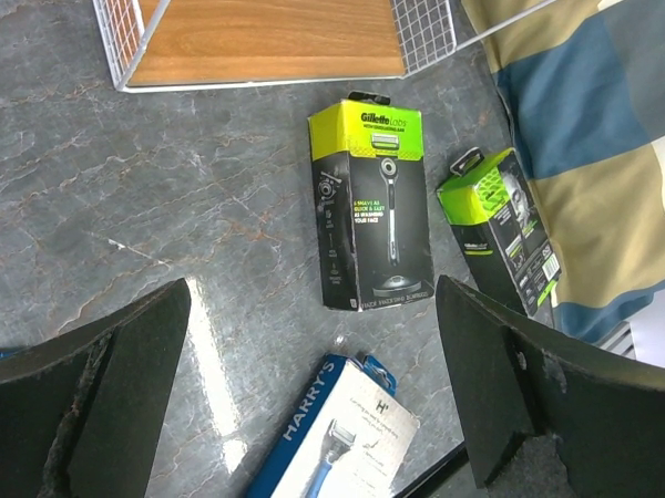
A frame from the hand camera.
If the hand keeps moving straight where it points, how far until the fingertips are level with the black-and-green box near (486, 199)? about 248mm
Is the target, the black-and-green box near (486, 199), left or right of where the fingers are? right
